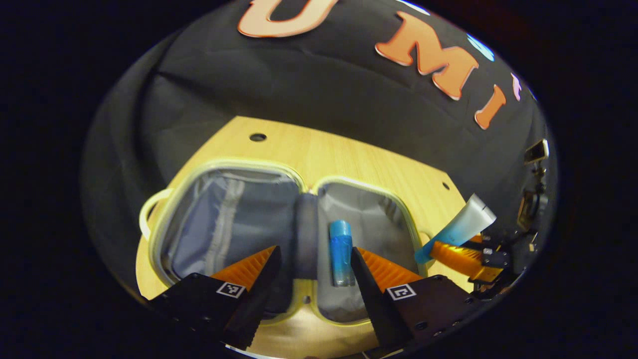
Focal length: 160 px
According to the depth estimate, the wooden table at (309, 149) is 490 millimetres from the camera.
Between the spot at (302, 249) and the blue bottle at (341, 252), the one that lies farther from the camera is the blue bottle at (341, 252).
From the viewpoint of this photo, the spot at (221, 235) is 219 millimetres away.
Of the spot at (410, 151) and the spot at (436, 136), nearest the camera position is the spot at (436, 136).
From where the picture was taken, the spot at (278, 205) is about 276 millimetres away.
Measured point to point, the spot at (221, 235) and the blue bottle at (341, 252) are 207 millimetres apart.
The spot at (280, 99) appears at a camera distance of 444 millimetres.
